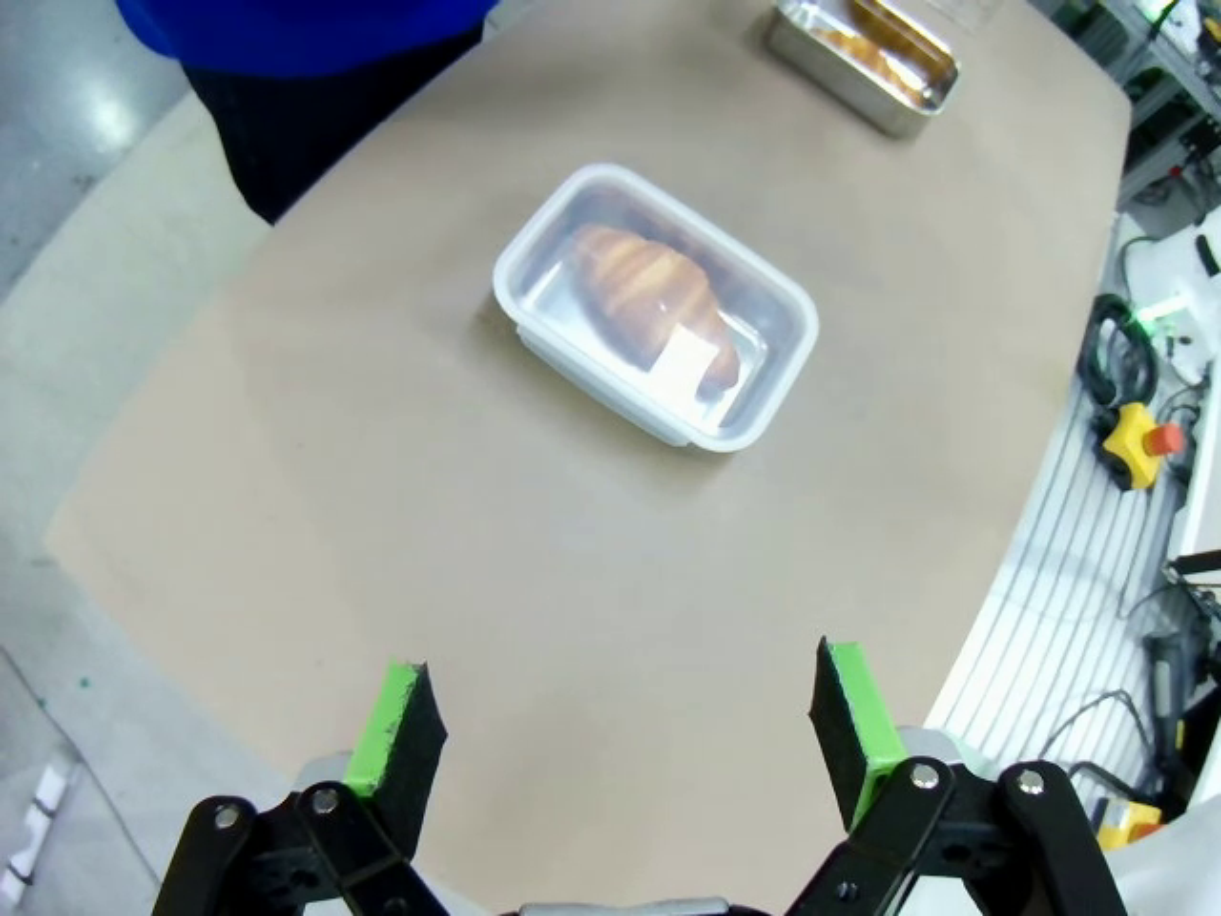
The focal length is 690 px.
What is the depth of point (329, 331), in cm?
43.8
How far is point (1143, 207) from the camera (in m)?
1.808
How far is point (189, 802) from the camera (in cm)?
110.4
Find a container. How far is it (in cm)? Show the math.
Pixel: (655, 310)
Edges: (527, 223), (783, 400)
Size in the image = sqrt((783 - 527)^2 + (400 - 223)^2) = 311 px
Actual size ≈ 19.7 cm
Distance from the camera = focal length * actual size / size in the image = 690 * 19.7 / 311 = 43.7 cm
